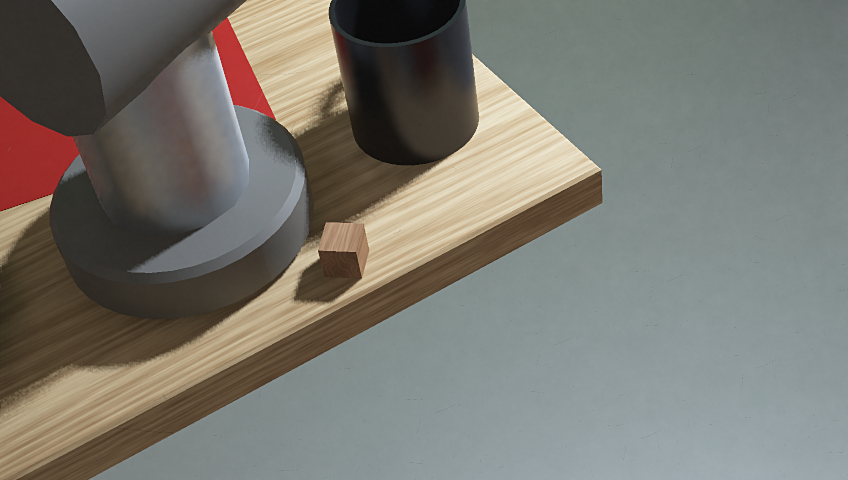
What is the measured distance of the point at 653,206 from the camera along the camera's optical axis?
1.977m

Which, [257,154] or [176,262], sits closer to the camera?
[176,262]

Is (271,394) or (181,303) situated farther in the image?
(271,394)

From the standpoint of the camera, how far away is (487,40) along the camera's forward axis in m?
2.301

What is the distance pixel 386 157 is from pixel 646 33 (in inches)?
63.10

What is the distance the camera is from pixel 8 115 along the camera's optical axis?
2.678ft

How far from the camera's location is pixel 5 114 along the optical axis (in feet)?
2.681

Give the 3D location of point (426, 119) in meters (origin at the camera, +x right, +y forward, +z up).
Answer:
(0.001, 0.720, 0.066)

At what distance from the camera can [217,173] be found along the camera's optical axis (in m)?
0.664

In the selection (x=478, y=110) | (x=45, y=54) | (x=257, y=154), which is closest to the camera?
(x=45, y=54)

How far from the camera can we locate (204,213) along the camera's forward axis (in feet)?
2.202

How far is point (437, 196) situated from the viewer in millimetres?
723

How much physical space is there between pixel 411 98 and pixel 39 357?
23.6 cm

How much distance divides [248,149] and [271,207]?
1.94 inches

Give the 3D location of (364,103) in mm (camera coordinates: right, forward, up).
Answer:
(-32, 720, 74)

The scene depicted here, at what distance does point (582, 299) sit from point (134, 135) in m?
1.300

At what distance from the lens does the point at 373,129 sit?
73.1 cm
